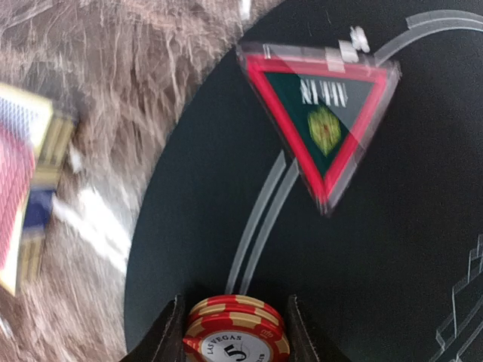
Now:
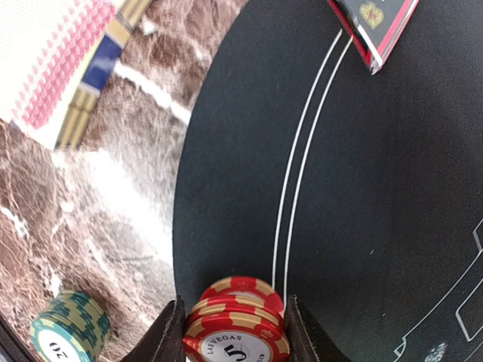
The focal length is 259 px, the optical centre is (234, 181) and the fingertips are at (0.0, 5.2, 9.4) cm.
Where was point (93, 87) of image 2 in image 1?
[37, 227]
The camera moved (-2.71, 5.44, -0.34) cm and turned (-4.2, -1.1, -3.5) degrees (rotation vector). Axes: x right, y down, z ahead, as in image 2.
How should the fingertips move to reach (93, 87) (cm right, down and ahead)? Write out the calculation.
Match in image 1: (37, 227)
Lens distortion: too large to triangulate
Depth: about 10.2 cm
Right of the camera: about -6.5 cm
Down from the camera: about -4.3 cm
Offset = (right, down, depth) - fingertips = (-6.5, -4.3, 10.2) - (0.0, 5.2, 9.4) = (-6.5, -9.5, 0.8) cm
Between the fingers? no
